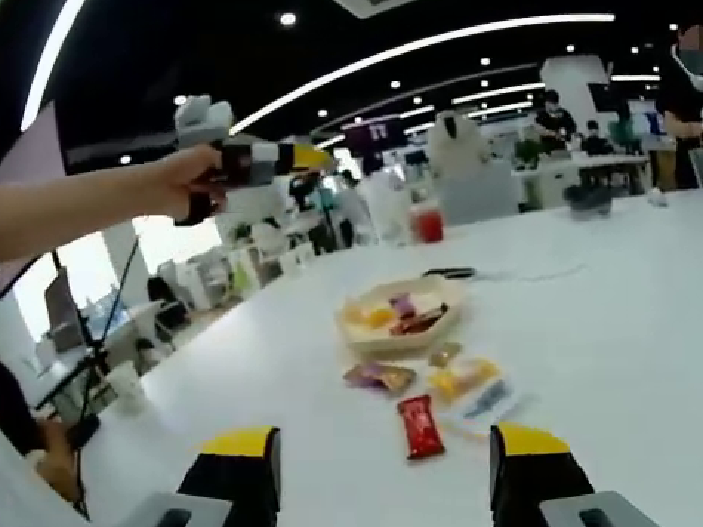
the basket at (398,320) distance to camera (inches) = 18.9
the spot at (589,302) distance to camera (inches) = 13.3
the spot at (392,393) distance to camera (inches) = 12.9
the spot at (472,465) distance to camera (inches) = 7.8
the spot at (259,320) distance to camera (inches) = 29.8
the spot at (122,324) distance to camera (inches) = 68.2
